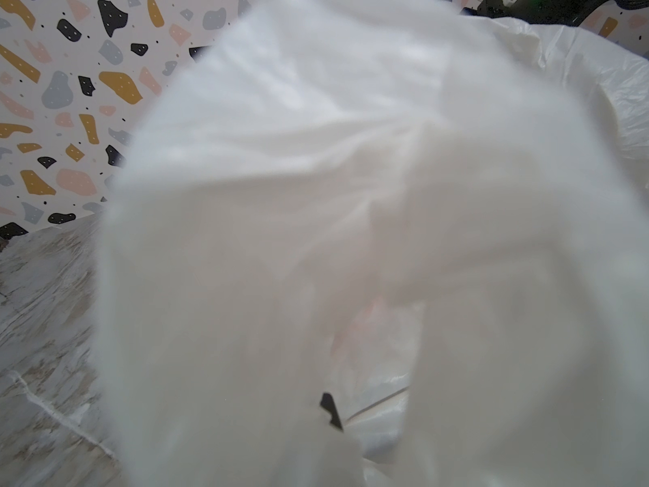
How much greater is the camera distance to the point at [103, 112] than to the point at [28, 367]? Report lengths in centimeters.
19.8 centimetres

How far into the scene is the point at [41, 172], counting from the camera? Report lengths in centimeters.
51.7 centimetres

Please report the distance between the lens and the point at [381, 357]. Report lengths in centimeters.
26.1 centimetres

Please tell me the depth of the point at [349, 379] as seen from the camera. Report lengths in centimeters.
24.9 centimetres

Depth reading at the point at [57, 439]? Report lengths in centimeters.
24.5 centimetres

